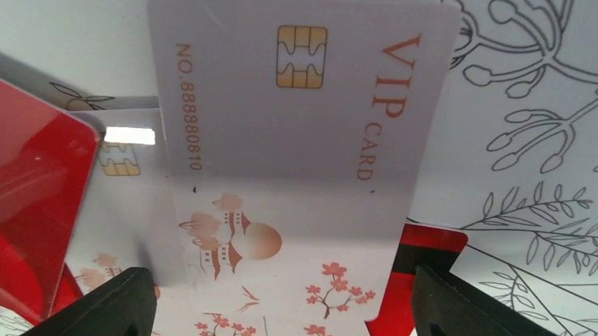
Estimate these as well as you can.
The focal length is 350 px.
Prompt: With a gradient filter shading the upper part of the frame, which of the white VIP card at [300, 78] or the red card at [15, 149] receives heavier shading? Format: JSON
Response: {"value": "the white VIP card"}

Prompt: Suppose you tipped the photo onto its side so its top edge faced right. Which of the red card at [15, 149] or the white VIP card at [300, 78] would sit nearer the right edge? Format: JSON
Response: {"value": "the white VIP card"}

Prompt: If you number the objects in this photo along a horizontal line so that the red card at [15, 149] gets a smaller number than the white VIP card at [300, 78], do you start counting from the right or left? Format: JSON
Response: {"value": "left"}

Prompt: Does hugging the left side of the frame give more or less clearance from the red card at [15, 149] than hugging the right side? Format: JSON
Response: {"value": "less"}

